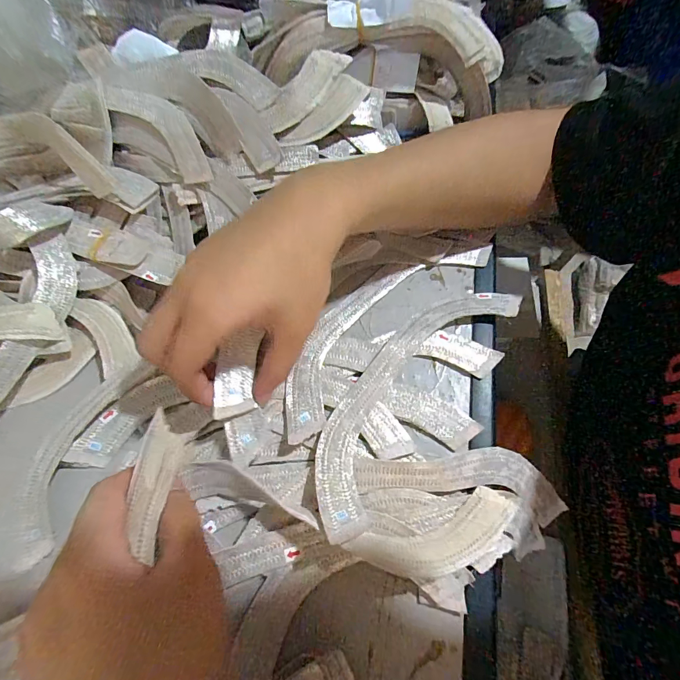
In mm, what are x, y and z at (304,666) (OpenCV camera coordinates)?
(-19, 170, 197)

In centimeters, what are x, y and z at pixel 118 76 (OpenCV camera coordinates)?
(-18.8, -22.3, 32.2)

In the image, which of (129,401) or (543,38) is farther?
(543,38)

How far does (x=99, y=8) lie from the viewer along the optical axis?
31.1 cm

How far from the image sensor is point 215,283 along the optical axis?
0.20 m

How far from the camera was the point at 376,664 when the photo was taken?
0.688ft

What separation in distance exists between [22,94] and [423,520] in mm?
483

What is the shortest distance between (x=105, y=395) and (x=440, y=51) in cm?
40.2

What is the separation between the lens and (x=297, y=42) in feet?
1.08

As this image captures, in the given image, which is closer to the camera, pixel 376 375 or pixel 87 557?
pixel 87 557

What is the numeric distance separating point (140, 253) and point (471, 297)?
266mm

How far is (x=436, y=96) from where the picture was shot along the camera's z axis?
0.37 meters

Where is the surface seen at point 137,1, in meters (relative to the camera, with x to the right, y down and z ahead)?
(-0.179, -0.299, 0.335)

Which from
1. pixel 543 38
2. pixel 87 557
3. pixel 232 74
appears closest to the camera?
pixel 87 557

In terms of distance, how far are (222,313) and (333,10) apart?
29.7cm

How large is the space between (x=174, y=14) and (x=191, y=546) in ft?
1.44

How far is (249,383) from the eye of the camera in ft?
0.82

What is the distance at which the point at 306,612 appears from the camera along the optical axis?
214mm

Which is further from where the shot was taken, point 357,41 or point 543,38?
point 543,38

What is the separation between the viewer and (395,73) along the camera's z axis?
0.36 meters

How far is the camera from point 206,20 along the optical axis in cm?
35.1

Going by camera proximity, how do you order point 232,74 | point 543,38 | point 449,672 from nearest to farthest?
point 449,672, point 232,74, point 543,38

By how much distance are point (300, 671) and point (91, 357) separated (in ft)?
0.82
